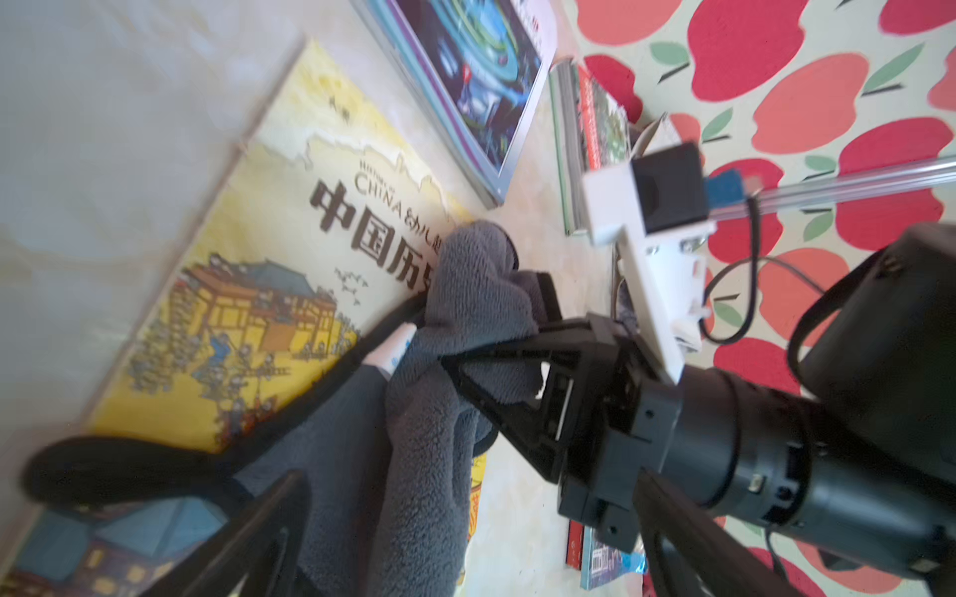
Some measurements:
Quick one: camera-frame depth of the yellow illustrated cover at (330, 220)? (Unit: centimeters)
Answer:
15.4 centimeters.
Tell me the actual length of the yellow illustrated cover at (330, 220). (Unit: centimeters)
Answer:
16.1 centimeters.
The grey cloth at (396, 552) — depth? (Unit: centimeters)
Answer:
12.1 centimeters.
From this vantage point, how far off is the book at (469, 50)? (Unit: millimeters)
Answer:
243 millimeters.
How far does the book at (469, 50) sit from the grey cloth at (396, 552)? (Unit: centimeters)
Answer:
28.2 centimeters.
